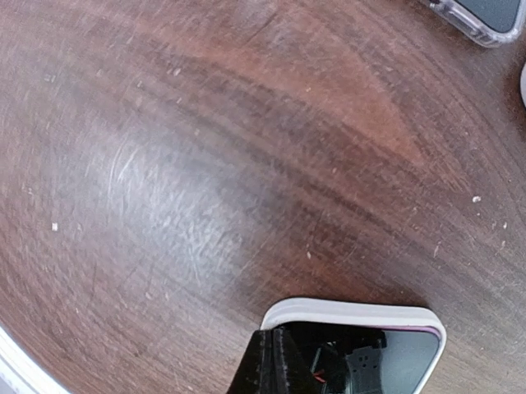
> The phone near column 470, row 16 closer than 80 millimetres to the fingertips?
(A) No
(B) Yes
A
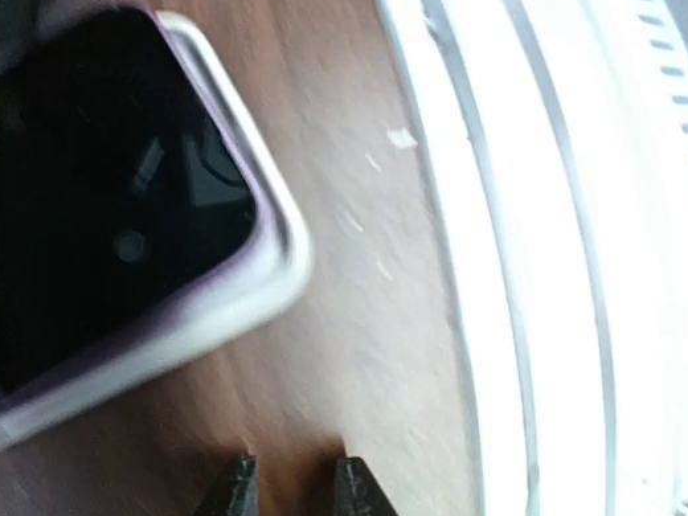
> The phone near column 90, row 225 closer than 100 millimetres to the fingertips?
(A) Yes
(B) No
A
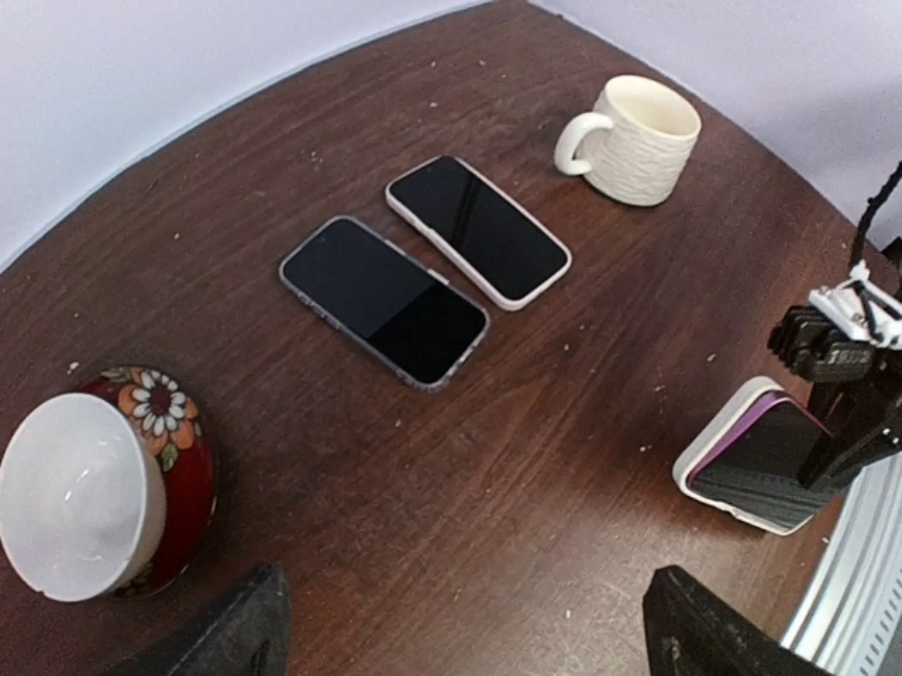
> The white phone case near column 509, row 303 closer than 330 millimetres to the fingertips?
(A) No
(B) Yes
B
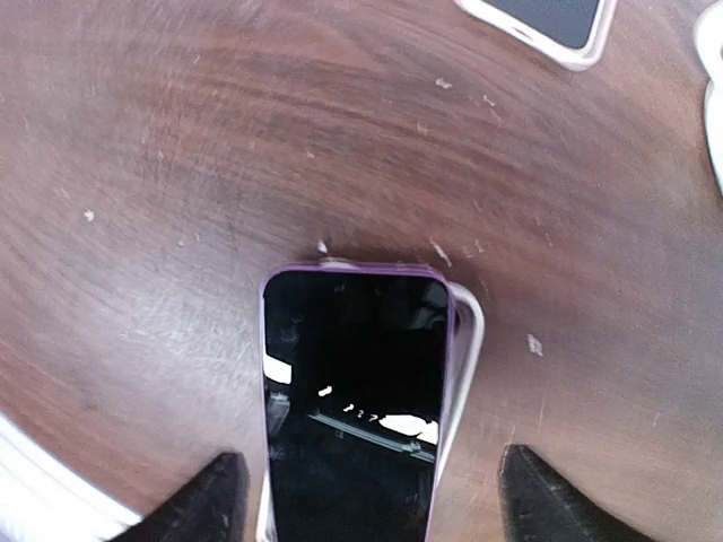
> The phone near column 357, row 341 closer than 100 millimetres to the fingertips?
(A) No
(B) Yes
B
